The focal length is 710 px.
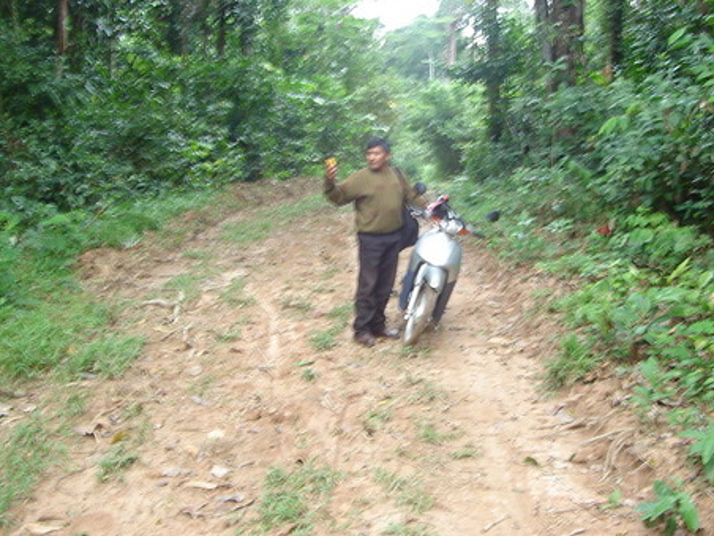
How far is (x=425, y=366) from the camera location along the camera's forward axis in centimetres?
592

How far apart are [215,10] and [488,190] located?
29.9ft

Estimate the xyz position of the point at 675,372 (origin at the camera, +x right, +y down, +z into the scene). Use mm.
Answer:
(2024, 662, 4484)

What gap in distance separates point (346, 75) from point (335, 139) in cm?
463

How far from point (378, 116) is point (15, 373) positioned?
2085 cm

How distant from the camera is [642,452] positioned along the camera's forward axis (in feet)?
13.3

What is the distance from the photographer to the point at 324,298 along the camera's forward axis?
7.94m

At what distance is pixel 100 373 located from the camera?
18.8ft

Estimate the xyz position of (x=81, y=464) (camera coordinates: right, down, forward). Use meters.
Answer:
(-1.73, 1.23, 4.57)

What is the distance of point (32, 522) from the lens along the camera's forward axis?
13.1ft

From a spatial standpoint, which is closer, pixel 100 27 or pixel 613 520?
pixel 613 520

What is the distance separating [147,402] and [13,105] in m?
7.57

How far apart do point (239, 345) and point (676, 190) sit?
15.0ft

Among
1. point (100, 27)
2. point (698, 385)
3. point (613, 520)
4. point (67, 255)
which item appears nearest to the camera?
point (613, 520)

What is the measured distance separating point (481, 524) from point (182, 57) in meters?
15.0

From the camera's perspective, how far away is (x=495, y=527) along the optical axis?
12.4 ft

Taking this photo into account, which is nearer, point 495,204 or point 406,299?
point 406,299

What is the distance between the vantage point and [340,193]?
20.4ft

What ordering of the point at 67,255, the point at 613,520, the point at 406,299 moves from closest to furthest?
the point at 613,520, the point at 406,299, the point at 67,255

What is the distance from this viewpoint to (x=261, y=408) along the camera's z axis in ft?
17.2

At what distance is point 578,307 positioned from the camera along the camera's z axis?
5.91 meters

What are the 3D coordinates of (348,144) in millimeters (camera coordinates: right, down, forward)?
(-266, -3851, 22068)

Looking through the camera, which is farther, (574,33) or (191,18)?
(191,18)
